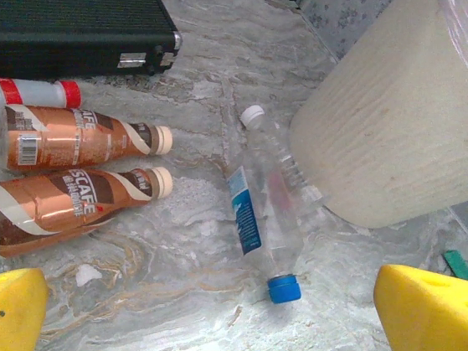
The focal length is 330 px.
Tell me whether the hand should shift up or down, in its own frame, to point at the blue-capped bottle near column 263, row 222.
down
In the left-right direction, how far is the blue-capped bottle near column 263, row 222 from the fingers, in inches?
right 2.2 in
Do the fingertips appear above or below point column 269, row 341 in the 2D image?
above
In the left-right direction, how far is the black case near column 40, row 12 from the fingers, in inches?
left 6.8 in
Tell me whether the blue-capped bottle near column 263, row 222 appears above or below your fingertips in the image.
above
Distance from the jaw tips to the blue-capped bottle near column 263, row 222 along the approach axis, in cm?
20.9 cm
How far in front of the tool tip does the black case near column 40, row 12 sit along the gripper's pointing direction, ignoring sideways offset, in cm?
29.6 cm
